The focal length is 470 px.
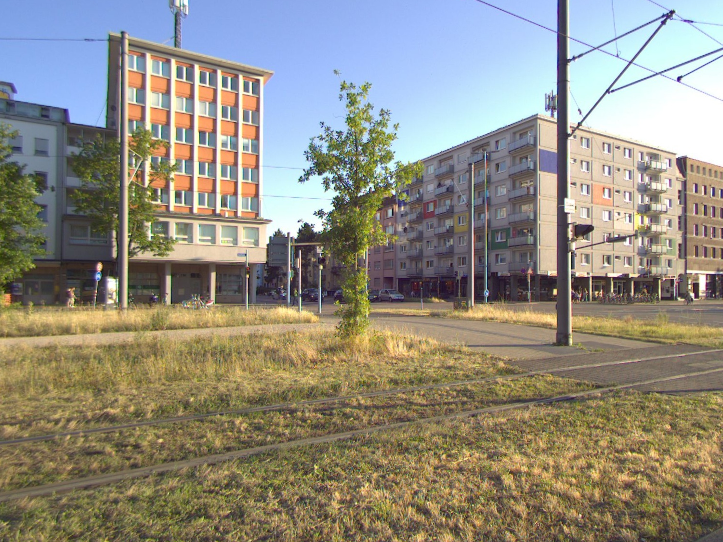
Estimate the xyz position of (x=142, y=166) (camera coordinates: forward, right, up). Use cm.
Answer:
(4315, -1955, 900)

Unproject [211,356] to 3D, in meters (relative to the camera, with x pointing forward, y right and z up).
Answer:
(9.67, -3.03, -1.68)

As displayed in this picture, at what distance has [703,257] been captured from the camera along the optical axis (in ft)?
238

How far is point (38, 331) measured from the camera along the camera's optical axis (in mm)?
14222

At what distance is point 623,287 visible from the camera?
63554 millimetres

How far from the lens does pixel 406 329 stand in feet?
44.7

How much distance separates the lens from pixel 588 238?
59083 mm

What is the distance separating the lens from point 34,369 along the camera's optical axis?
8.23 meters

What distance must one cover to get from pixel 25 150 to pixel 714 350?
53.1 m

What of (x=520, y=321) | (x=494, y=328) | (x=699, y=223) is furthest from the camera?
(x=699, y=223)

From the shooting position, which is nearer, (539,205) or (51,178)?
(51,178)

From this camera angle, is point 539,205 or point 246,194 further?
point 539,205

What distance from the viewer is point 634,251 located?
2511 inches

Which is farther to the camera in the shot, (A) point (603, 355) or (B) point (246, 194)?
(B) point (246, 194)

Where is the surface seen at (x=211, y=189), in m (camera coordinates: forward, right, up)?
(46.15, -14.41, 7.47)

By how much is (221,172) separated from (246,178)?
5.25 meters

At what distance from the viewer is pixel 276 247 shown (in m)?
41.6

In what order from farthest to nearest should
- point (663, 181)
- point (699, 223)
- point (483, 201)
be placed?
point (699, 223), point (663, 181), point (483, 201)

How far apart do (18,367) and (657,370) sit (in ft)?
37.2

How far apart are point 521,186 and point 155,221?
39.4 metres

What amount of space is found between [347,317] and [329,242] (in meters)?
1.59

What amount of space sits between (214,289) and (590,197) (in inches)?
1848

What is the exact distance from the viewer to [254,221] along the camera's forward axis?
47.6 m
